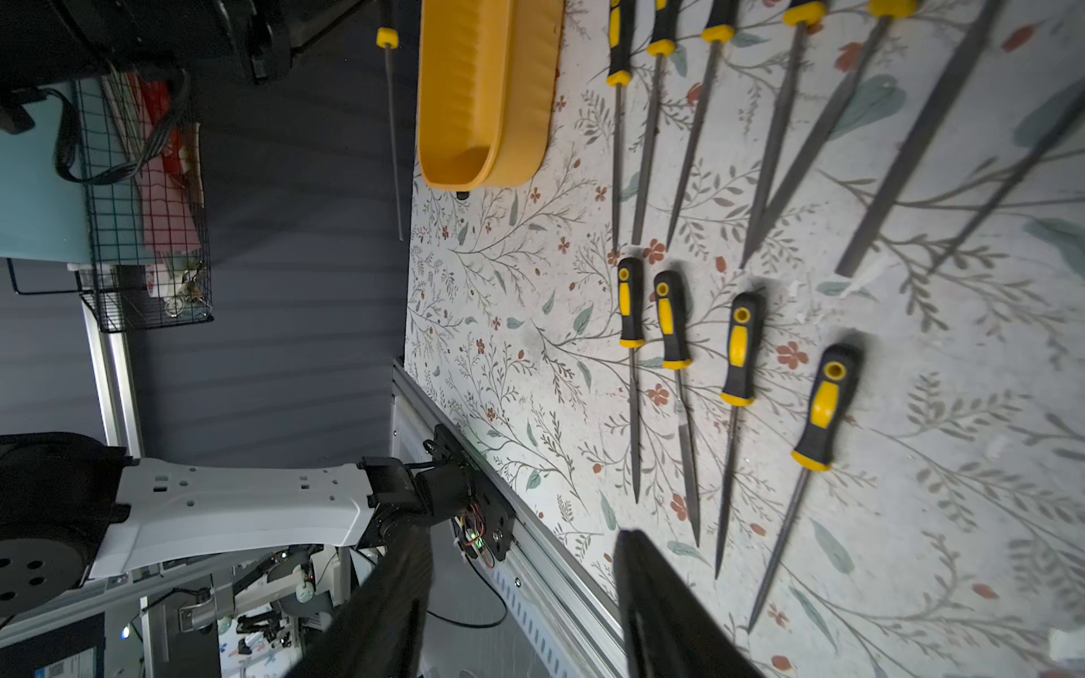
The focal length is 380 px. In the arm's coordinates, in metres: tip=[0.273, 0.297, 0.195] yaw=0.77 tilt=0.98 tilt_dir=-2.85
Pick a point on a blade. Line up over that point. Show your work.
Blade: pixel (714, 50)
Where the gripper would land: (800, 418)
Offset right in the image ≈ -0.052 m
Offset up in the image ≈ 0.201 m
Image right, in the arm's axes = (cos(yaw), sin(yaw)) = (cos(0.77), sin(0.77)) = (0.718, 0.696)
Image up, in the arm's axes = (-sin(yaw), cos(yaw)) = (-0.696, 0.718)
Move = offset right × image right + offset up × image up = -0.052 × (0.718, 0.696) + 0.201 × (-0.696, 0.718) = (-0.177, 0.108) m
Goal = tip + move = (0.273, 0.297) + (-0.177, 0.108) = (0.096, 0.405) m
Length of the move = √((-0.177)² + 0.108²) = 0.207 m
Already lined up (within 0.02 m)? 0.207 ≥ 0.02, so no
